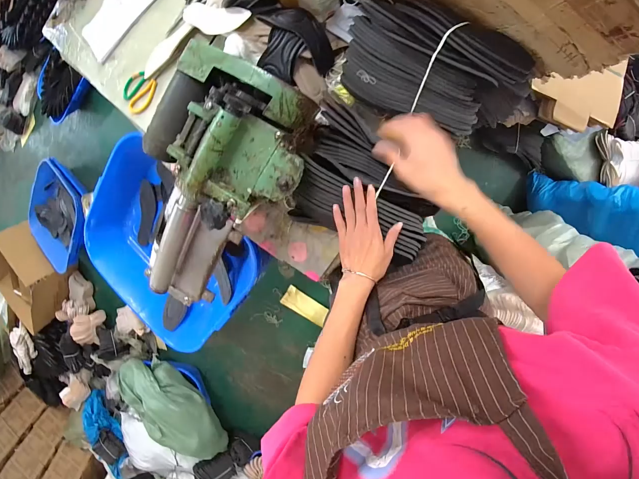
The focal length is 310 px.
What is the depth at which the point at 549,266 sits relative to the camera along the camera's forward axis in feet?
0.907

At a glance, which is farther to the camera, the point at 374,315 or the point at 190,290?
the point at 190,290

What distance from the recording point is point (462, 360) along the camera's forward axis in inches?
8.51

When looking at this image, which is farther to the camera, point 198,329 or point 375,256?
point 198,329

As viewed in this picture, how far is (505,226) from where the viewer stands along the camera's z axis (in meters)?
0.310

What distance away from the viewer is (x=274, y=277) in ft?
4.894

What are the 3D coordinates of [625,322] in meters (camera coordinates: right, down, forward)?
(0.228, 0.060, 0.137)

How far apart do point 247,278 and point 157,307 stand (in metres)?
0.438

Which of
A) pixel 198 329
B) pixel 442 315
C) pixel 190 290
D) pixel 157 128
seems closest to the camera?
pixel 442 315

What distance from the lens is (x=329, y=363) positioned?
1.340 feet

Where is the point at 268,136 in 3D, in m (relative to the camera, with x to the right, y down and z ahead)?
(-0.074, -0.143, 0.409)

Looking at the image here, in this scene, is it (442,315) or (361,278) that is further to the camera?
(361,278)

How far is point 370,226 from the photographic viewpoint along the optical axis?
1.614 feet

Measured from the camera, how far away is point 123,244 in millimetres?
982

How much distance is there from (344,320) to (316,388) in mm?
107

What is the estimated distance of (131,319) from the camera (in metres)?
1.605

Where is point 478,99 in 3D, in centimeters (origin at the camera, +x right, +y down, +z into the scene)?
(26.2, -24.8, 43.5)

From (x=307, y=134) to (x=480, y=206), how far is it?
386 millimetres

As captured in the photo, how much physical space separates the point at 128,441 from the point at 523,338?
2607mm

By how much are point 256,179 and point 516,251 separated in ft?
1.162

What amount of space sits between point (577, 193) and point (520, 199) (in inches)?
12.50

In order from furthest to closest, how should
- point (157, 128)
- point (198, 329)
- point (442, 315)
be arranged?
1. point (198, 329)
2. point (157, 128)
3. point (442, 315)

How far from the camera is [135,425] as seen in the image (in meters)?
1.688
